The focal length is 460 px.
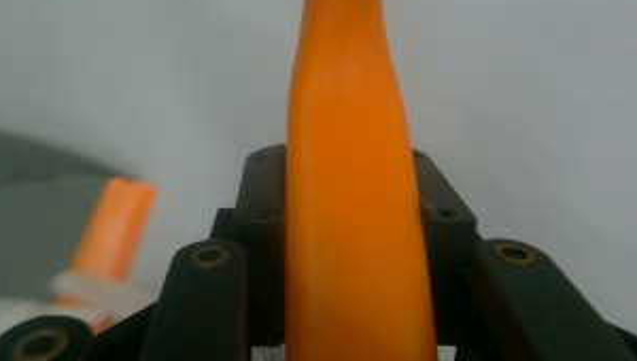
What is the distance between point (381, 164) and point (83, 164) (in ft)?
0.443

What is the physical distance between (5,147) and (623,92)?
232mm

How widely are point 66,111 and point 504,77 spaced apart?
17.2cm

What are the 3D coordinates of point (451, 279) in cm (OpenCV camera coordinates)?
(2.2, 1.7, 8.0)

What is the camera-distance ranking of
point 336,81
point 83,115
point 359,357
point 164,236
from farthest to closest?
point 83,115 → point 164,236 → point 336,81 → point 359,357

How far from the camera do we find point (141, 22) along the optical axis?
7.88 inches

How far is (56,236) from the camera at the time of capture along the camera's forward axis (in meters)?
0.161

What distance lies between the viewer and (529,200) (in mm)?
148

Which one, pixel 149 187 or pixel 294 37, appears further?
pixel 294 37

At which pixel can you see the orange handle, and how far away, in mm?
(353, 221), 78 mm

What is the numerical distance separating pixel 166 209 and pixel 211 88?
52 millimetres

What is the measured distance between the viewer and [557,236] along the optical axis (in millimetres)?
143

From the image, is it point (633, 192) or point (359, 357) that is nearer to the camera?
point (359, 357)

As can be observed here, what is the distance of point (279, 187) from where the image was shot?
0.292 ft

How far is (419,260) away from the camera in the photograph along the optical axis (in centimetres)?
7.7

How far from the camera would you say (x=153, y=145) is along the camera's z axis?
17.2cm

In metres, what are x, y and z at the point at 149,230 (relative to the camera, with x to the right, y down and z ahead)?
(-0.059, 0.017, 0.158)

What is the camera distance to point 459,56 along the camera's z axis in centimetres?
17.3
